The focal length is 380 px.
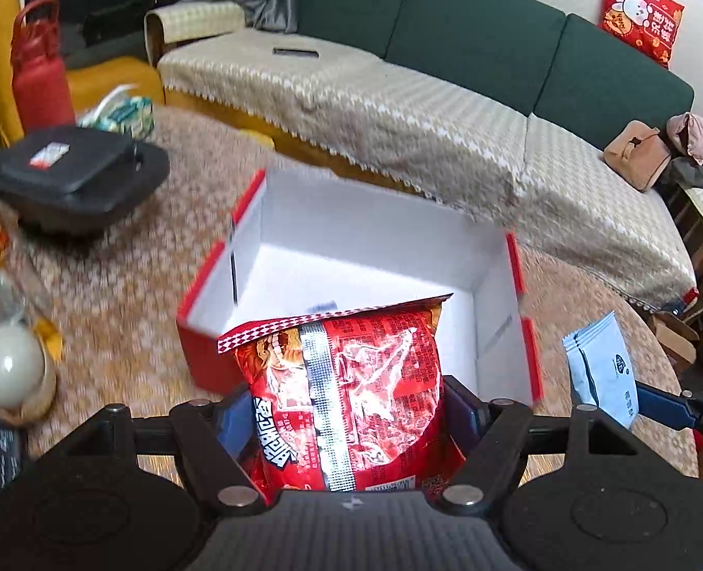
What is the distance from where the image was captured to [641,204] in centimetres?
95.6

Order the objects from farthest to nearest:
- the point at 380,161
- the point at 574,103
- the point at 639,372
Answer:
the point at 574,103, the point at 380,161, the point at 639,372

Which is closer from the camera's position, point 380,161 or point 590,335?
point 590,335

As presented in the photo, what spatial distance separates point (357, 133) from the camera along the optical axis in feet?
3.34

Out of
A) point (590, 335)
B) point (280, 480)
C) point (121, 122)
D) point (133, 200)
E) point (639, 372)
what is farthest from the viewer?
point (121, 122)

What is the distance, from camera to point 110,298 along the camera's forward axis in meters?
0.37

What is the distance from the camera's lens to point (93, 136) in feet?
1.28

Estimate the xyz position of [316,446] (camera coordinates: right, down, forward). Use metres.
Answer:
(-0.011, 0.051, 0.115)

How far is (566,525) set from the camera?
46mm

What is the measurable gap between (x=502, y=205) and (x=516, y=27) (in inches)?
32.22

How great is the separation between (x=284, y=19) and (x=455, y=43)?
2.403 ft

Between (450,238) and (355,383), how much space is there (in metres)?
0.32

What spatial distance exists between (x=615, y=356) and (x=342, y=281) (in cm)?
31.4

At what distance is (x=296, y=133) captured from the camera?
109.8 cm

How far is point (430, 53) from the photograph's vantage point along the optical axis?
4.279 feet

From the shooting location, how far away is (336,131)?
104.1 centimetres

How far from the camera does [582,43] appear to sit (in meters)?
1.05

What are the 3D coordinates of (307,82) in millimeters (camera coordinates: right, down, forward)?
(-130, -600, 1017)

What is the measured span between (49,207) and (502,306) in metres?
0.50

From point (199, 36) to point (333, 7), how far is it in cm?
57.3

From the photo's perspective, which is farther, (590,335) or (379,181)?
(379,181)

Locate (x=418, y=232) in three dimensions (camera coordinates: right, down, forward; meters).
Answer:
(0.073, -0.058, 0.414)
